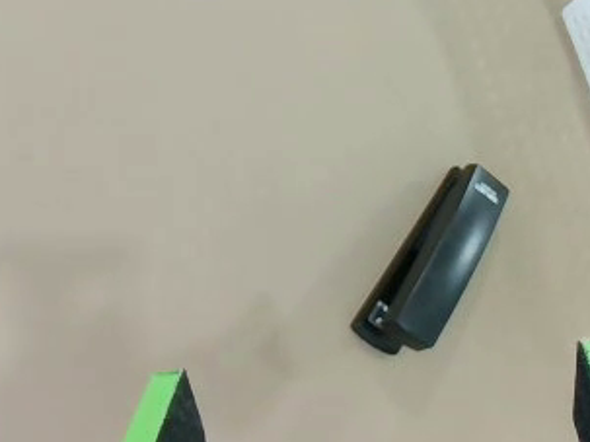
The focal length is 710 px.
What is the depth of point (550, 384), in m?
0.434
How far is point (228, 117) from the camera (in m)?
0.406
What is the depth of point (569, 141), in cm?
46.3
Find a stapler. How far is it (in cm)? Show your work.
Position in the image: (435, 259)
Opposite edges: (381, 350), (493, 177)
Size in pixels = sqrt((493 - 381)^2 + (350 - 177)^2) = 206 px
Real size: about 12.0 cm
Depth = focal length * real size / size in pixels = 710 * 12.0 / 206 = 41.4 cm
